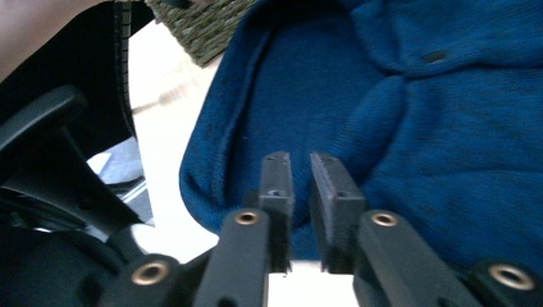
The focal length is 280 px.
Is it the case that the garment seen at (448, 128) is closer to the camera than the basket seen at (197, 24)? Yes
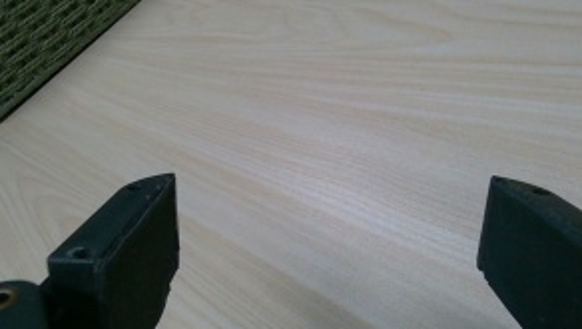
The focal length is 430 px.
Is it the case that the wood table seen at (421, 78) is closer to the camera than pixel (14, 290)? No
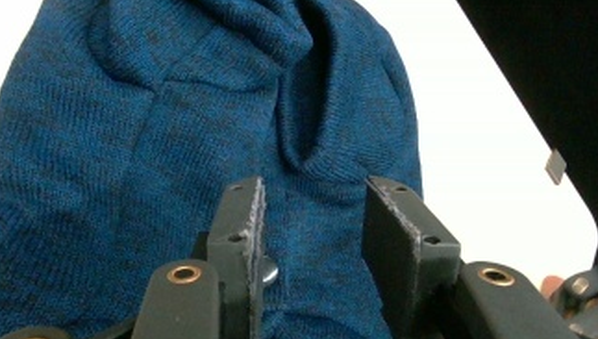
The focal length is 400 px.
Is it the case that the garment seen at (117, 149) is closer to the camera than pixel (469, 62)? Yes
